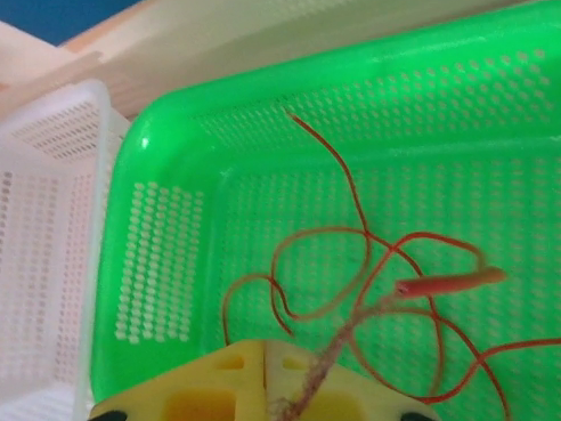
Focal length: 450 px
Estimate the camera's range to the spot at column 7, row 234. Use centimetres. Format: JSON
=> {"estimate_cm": 52.6}
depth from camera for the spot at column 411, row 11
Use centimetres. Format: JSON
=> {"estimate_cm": 33.7}
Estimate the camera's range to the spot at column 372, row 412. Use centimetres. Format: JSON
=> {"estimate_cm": 6.6}
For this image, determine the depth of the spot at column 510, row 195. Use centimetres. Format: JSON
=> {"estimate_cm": 28.1}
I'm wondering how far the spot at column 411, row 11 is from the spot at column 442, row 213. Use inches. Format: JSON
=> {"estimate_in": 6.1}
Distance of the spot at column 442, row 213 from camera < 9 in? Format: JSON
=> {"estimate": false}
